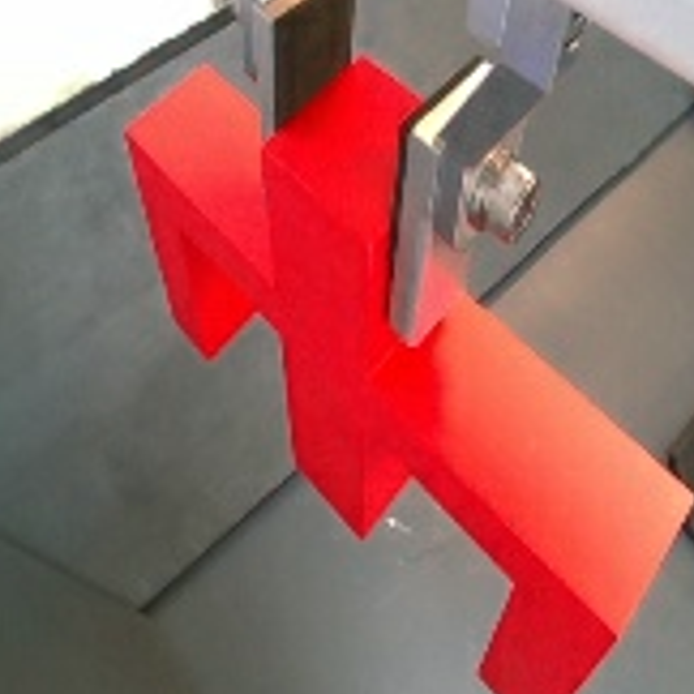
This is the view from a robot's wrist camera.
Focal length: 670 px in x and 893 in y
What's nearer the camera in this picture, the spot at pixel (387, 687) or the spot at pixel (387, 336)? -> Of the spot at pixel (387, 687) and the spot at pixel (387, 336), the lower depth value goes to the spot at pixel (387, 336).
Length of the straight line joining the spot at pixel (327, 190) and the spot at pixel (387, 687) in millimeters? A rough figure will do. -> The direct distance between the spot at pixel (327, 190) and the spot at pixel (387, 687) works out to 286mm.
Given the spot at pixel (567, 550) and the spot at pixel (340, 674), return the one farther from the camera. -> Between the spot at pixel (340, 674) and the spot at pixel (567, 550), the one that lies farther from the camera is the spot at pixel (340, 674).
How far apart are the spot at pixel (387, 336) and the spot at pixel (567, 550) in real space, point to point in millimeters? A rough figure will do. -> From the spot at pixel (387, 336) to the spot at pixel (567, 550) it is 51mm.
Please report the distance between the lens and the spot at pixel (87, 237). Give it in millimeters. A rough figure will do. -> The depth of the spot at pixel (87, 237) is 365mm.
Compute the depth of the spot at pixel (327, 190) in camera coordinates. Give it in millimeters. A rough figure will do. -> The estimated depth of the spot at pixel (327, 190) from the camera is 134mm.
